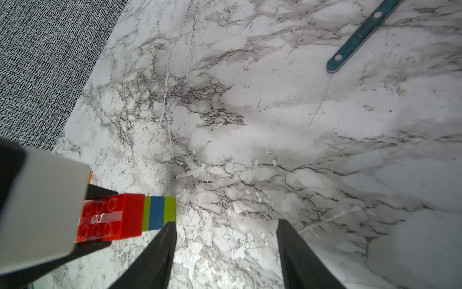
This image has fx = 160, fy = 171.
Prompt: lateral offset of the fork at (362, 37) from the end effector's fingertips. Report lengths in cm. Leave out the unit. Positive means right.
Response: 12.7

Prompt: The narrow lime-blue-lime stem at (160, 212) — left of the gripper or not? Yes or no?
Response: Yes

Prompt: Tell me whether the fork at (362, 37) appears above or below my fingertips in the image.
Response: Above

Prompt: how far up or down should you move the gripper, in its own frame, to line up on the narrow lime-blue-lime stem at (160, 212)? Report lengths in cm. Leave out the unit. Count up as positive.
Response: -5.9

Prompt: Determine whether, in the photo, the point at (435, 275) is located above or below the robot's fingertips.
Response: Below

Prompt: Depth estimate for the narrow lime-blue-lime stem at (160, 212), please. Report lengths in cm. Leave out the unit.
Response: 17.9

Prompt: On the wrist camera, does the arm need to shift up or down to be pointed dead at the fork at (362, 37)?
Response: up

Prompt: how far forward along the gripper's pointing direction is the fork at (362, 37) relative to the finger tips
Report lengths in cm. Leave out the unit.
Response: 11.3

